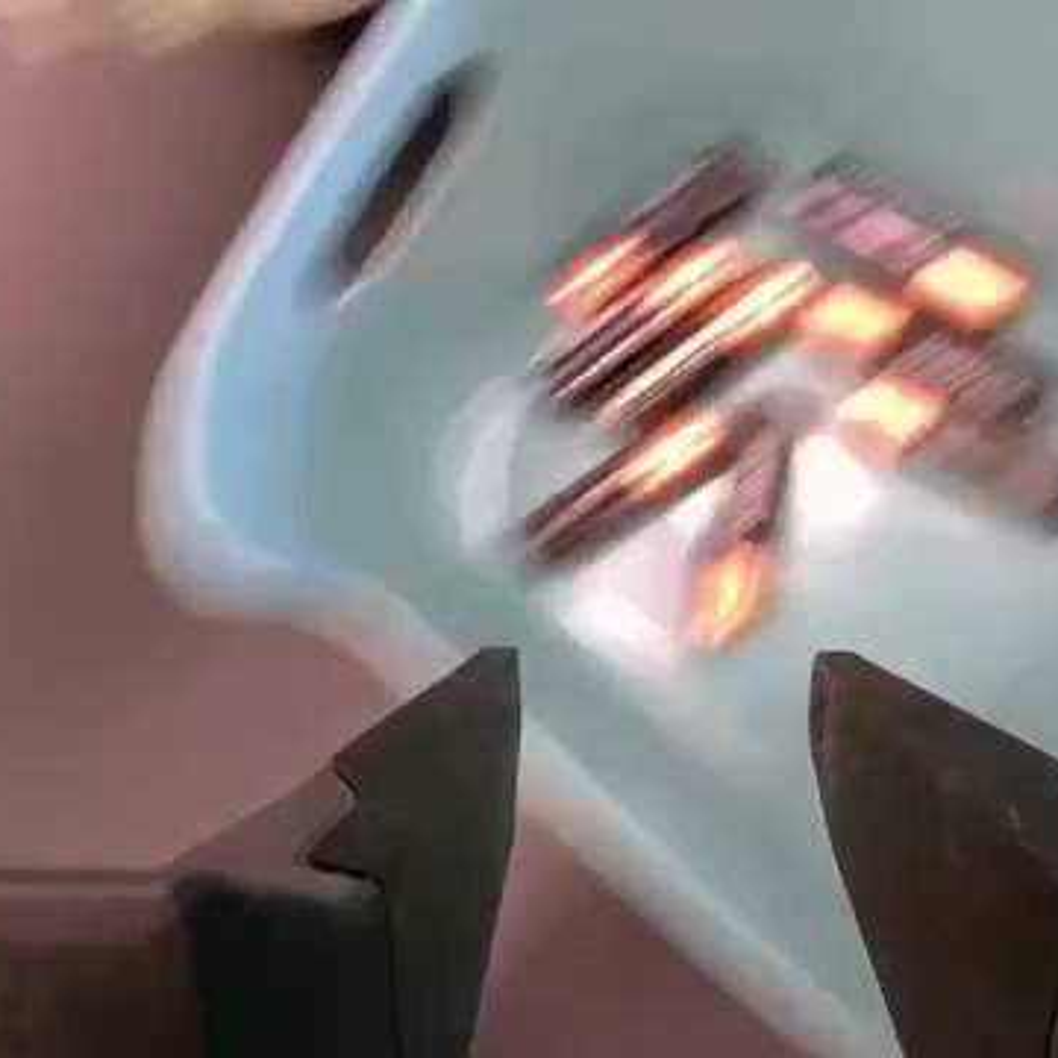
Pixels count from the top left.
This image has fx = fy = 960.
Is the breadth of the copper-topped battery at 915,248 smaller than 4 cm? Yes.
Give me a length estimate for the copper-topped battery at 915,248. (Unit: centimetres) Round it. 5 cm.
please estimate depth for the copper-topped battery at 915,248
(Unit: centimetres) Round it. 20 cm.
